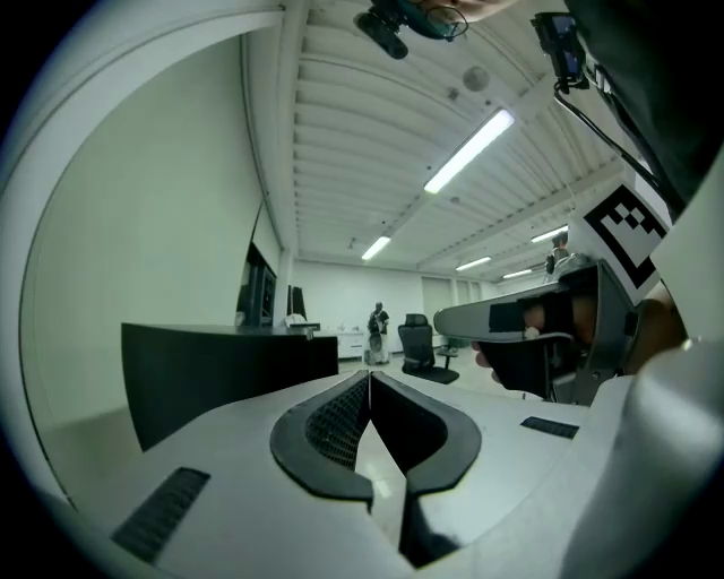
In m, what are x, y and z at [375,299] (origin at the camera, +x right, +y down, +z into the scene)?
(0.326, 0.300, 4.833)

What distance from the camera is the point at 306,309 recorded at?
13.589ft

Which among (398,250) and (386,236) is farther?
(398,250)

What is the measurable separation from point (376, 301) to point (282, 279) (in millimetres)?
2587

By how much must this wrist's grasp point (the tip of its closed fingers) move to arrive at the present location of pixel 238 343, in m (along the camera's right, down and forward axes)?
(-0.178, 0.021, 0.086)

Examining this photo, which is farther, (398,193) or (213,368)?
(398,193)

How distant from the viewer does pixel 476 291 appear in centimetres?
586.3

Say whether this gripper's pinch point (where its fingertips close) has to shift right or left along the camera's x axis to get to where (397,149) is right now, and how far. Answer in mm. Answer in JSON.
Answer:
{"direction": "right", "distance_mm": 373}

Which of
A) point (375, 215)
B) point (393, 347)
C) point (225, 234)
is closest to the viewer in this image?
point (225, 234)

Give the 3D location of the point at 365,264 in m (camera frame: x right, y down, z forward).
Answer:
(0.070, -0.718, 4.942)

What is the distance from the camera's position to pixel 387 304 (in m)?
4.920

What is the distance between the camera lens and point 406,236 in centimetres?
368.7

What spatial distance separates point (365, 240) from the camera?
3876 millimetres

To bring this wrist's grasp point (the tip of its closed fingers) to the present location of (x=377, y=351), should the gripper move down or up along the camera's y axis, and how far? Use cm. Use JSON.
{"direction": "down", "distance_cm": 139.0}

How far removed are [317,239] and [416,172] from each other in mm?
2631

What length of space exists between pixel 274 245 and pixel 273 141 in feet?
6.186

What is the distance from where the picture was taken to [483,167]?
5.372ft

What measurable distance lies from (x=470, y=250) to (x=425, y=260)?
4.326ft

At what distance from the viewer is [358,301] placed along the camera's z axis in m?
4.661

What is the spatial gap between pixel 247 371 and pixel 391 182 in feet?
8.311

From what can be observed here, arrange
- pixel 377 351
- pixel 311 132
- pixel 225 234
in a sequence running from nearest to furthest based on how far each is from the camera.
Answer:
pixel 225 234 < pixel 311 132 < pixel 377 351

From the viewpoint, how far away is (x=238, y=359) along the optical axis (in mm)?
195

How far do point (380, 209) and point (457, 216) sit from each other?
4.723 feet

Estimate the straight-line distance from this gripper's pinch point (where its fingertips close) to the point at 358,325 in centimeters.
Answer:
448.6

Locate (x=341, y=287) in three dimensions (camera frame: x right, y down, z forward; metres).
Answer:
(-0.610, -0.021, 4.597)

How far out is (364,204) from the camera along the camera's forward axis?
8.538 feet

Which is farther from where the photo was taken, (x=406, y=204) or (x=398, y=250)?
(x=398, y=250)
